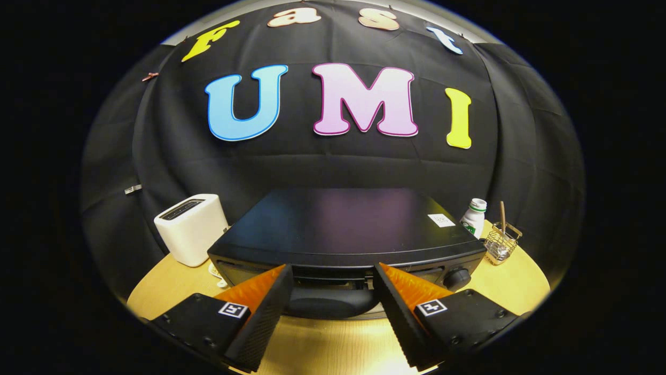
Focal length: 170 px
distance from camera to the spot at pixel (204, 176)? 53.1 centimetres.
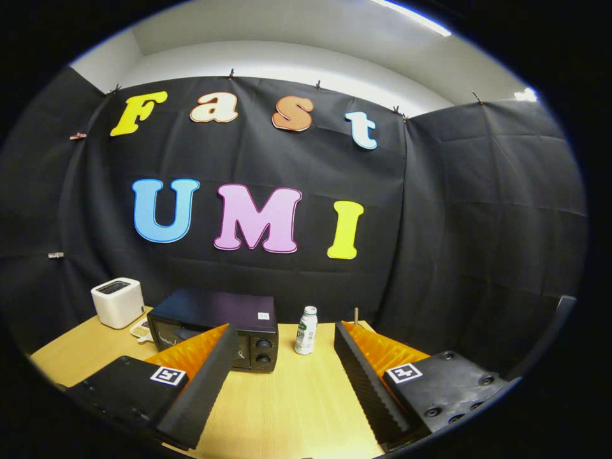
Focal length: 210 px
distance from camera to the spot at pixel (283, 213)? 92.7 centimetres.
